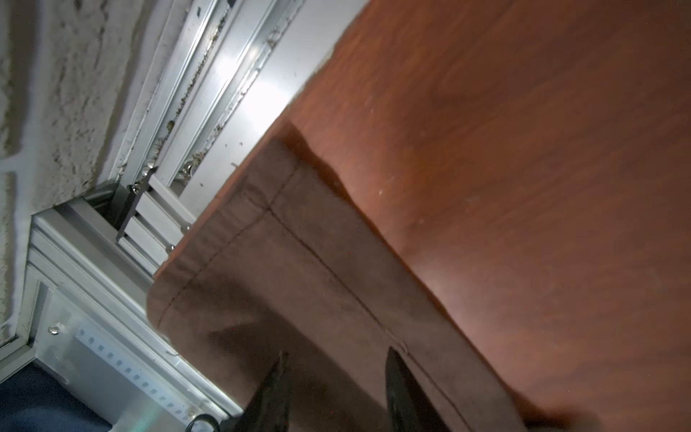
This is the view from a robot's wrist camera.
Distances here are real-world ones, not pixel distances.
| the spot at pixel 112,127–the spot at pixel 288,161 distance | 5.3 inches. |
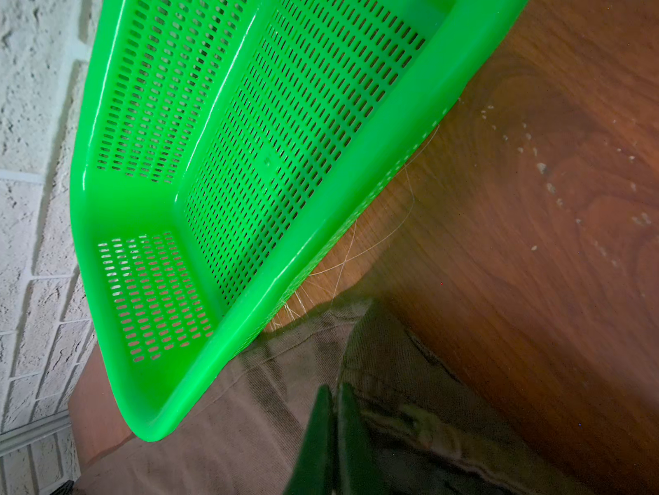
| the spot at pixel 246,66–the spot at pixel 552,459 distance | 13.4 inches. |
